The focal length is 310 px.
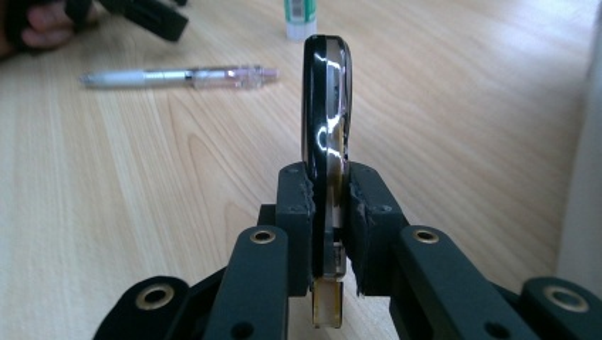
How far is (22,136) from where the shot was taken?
0.655ft

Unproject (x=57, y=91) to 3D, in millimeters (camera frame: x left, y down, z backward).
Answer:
(182, -59, -229)

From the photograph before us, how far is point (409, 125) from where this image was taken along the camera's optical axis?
0.186 metres

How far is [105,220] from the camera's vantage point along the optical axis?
156 mm

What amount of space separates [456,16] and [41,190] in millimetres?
328

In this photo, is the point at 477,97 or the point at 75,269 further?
the point at 477,97

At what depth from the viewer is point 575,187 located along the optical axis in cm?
15.3

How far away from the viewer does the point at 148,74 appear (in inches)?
8.58

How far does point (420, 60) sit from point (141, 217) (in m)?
0.212

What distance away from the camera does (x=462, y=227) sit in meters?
0.143

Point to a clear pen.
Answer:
(176, 77)

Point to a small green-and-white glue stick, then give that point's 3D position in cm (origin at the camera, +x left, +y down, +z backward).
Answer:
(300,17), at (0.0, -11.7, -23.6)

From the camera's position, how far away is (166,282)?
0.060m

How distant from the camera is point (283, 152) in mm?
178

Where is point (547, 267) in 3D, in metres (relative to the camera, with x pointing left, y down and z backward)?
(-0.105, 0.041, -0.130)

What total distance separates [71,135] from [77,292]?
0.111 m

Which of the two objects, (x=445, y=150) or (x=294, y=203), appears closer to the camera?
(x=294, y=203)

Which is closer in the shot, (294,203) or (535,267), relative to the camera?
(294,203)

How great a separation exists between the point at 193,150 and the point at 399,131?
0.122m
